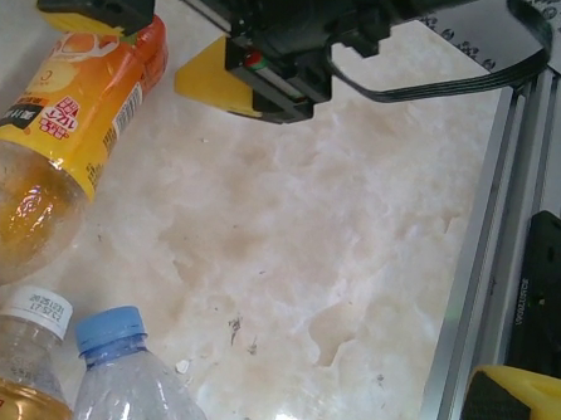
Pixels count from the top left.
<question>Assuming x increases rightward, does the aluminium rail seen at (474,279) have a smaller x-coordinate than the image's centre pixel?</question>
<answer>no</answer>
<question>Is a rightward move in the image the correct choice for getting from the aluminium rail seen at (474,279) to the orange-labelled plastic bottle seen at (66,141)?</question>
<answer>no</answer>
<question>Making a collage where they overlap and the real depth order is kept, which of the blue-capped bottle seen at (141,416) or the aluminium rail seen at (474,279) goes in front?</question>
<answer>the blue-capped bottle</answer>
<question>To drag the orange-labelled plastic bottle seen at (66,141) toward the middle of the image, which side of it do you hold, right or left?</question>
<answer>right</answer>
